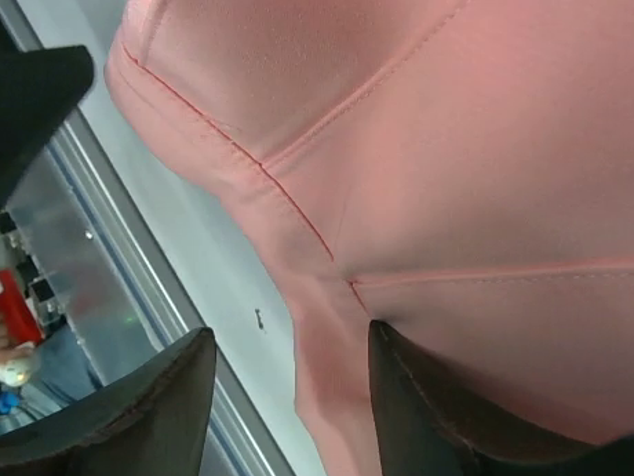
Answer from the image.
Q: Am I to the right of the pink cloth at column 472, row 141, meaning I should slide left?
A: no
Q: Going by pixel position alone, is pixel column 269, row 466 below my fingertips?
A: yes
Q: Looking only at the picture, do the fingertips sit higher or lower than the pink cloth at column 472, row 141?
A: lower
